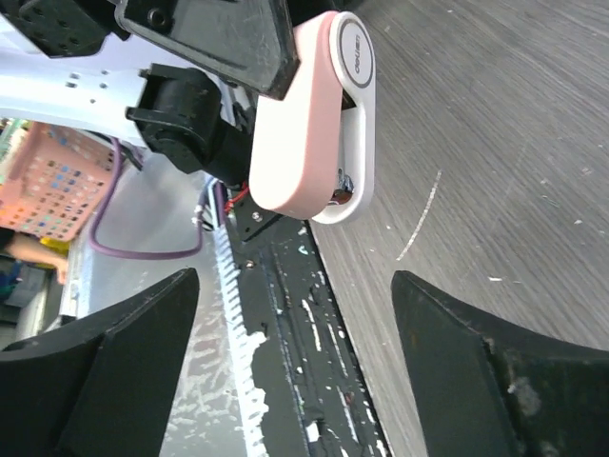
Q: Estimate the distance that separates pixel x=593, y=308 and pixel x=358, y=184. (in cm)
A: 17.6
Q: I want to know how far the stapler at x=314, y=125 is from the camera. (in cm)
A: 10.1
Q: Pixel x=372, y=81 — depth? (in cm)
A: 12.0
